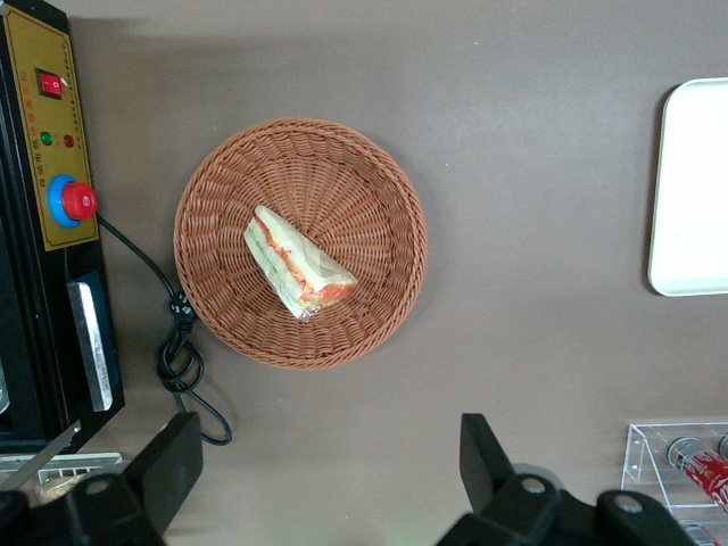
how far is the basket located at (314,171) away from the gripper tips 409 mm
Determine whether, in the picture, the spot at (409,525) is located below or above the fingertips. below
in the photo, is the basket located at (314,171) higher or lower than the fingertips higher
